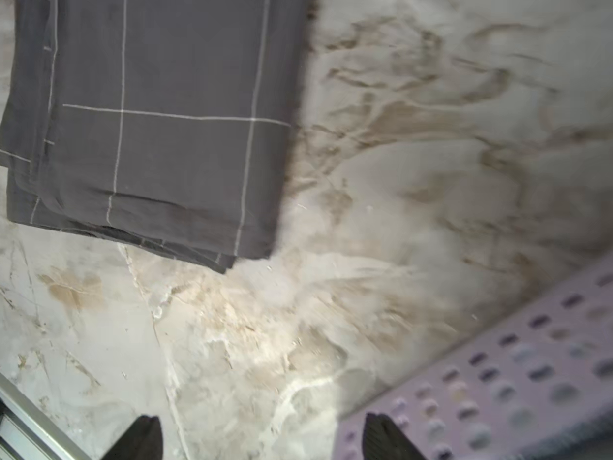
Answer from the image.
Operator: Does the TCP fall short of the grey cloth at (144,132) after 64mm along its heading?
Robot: Yes.
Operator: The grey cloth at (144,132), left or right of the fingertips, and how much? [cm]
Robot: 7.4 to the left
